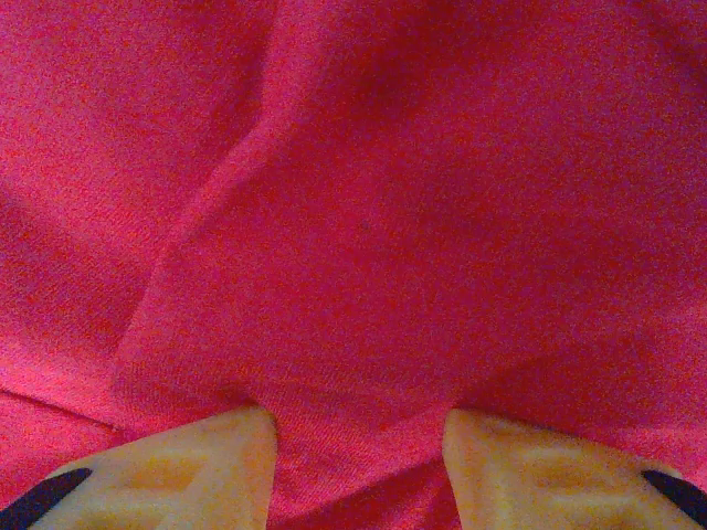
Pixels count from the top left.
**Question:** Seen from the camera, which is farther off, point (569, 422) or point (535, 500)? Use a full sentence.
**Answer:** Of point (569, 422) and point (535, 500), the camera is farther from point (569, 422).

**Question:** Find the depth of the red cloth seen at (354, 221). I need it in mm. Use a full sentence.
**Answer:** The estimated depth of the red cloth seen at (354, 221) from the camera is 74 millimetres.

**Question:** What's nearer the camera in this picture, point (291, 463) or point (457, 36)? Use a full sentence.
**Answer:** Of point (457, 36) and point (291, 463), the one nearer the lens is point (457, 36).

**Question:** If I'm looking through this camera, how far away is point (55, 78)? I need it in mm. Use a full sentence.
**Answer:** The z-distance from the camera to point (55, 78) is 71 millimetres.

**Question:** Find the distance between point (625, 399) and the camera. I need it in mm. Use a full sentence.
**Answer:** From the lens, point (625, 399) is about 81 millimetres away.

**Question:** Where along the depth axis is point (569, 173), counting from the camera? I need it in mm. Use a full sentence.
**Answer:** In this image, the depth of point (569, 173) is roughly 69 millimetres.

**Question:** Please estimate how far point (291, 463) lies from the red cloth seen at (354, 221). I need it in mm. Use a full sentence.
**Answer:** Between point (291, 463) and the red cloth seen at (354, 221), the distance is 55 millimetres.

